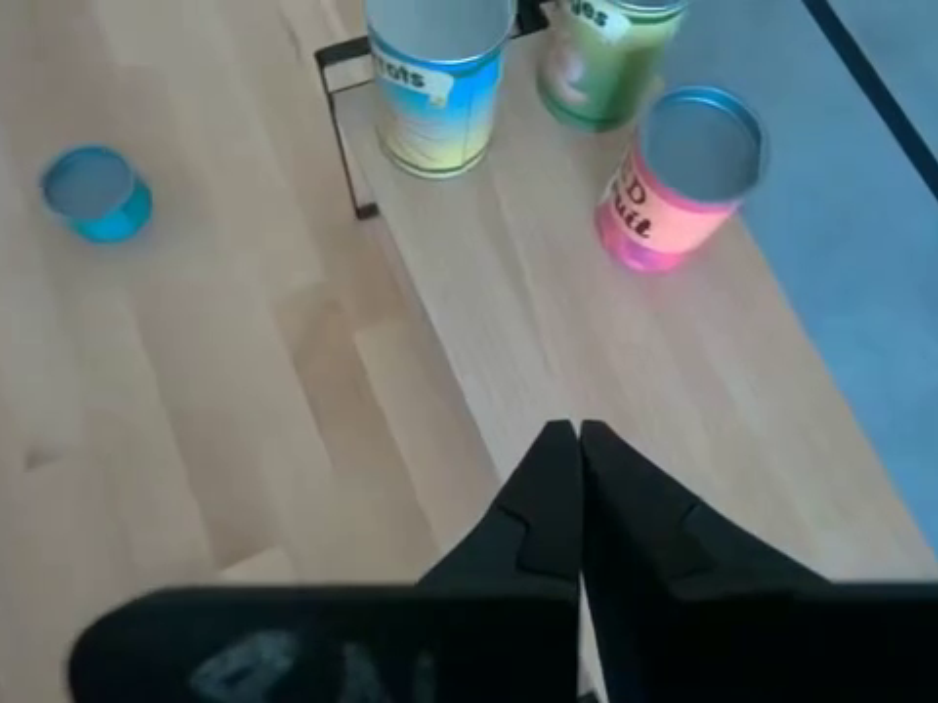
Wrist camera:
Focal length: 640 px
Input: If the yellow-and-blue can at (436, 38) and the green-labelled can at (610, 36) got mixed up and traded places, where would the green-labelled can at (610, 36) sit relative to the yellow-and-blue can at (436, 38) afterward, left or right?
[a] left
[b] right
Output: a
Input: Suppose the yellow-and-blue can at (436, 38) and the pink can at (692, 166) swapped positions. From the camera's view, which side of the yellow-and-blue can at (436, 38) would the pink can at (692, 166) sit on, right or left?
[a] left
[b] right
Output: a
